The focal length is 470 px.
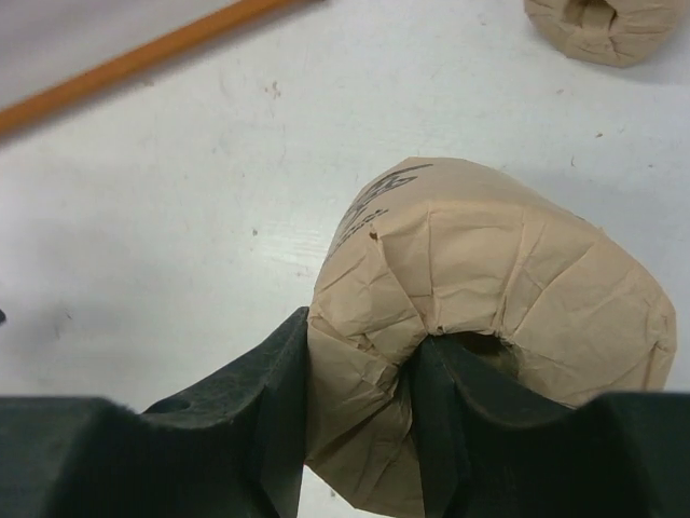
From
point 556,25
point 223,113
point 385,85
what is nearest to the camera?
point 556,25

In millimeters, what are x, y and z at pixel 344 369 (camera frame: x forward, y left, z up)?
(118, 0, -28)

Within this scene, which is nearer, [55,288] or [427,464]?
[427,464]

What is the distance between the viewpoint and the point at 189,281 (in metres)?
0.40

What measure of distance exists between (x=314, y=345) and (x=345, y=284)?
0.02 m

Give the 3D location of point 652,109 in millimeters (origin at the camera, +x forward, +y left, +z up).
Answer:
(335, -231, 112)

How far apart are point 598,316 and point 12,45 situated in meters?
0.59

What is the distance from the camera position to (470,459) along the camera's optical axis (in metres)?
0.05

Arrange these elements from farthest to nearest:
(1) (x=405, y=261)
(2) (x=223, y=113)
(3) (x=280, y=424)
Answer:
(2) (x=223, y=113)
(1) (x=405, y=261)
(3) (x=280, y=424)

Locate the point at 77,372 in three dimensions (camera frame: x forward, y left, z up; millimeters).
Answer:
(413, 231, -98)

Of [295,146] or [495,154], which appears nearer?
[495,154]

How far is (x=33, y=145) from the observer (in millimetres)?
463

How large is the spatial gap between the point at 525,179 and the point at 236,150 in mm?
242

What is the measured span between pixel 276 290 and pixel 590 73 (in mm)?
299

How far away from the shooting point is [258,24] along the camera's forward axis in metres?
0.43

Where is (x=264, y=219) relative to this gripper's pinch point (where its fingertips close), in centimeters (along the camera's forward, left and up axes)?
(24.5, 7.2, 5.1)

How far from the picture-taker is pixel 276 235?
0.39 meters

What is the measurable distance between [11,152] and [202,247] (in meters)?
0.23

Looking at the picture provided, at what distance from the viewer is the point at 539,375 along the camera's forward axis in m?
0.12

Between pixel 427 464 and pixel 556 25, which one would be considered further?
pixel 556 25

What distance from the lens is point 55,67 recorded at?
0.47 meters

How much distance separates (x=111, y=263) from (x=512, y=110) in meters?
0.36

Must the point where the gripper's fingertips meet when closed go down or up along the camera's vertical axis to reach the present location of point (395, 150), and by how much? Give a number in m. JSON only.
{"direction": "up", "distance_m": 0.106}

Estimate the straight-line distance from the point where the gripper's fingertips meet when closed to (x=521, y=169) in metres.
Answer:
0.26

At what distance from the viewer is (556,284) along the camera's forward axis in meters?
0.12

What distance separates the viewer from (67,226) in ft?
1.44

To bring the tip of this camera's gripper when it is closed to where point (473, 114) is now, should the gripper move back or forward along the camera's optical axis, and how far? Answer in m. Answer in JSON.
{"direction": "forward", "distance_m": 0.217}
